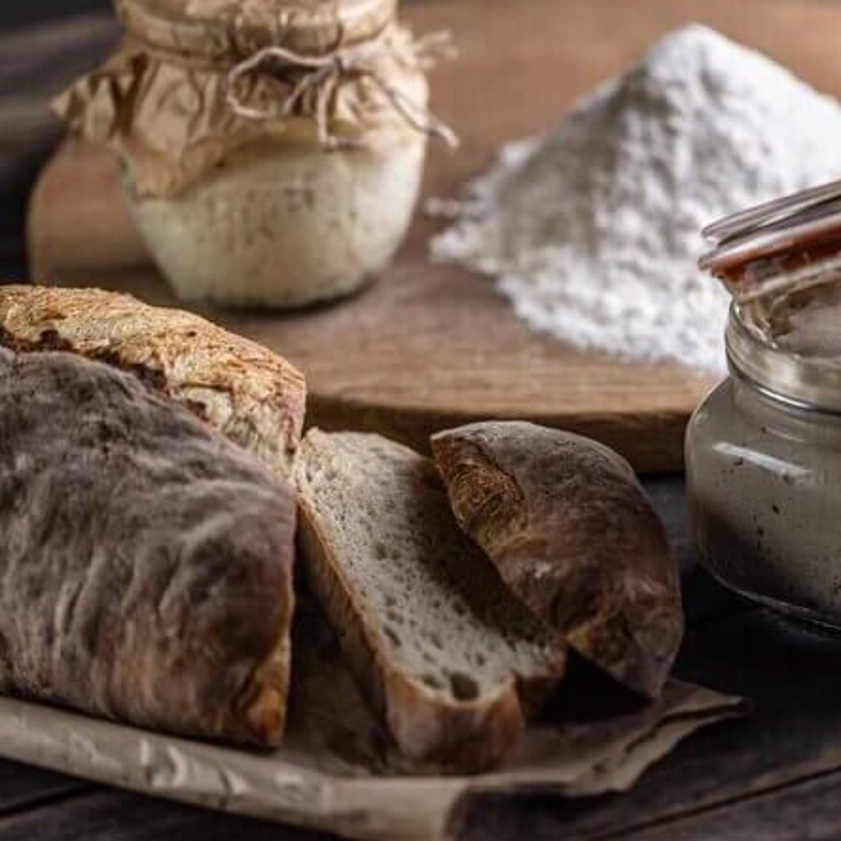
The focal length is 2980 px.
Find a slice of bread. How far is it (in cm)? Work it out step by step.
Location: (419, 605)
Endpoints: (317, 430), (502, 756)
Size in the image = √((502 - 317)² + (756 - 430)²) = 375 px
Actual size ≈ 9.9 cm
Distance = focal length × actual size / size in the image = 2980 × 9.9 / 375 = 78.7 cm
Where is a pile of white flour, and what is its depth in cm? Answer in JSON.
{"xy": [654, 197], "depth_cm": 102.5}
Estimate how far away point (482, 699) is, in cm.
74.6
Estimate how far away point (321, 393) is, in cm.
95.3
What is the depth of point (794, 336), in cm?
81.2
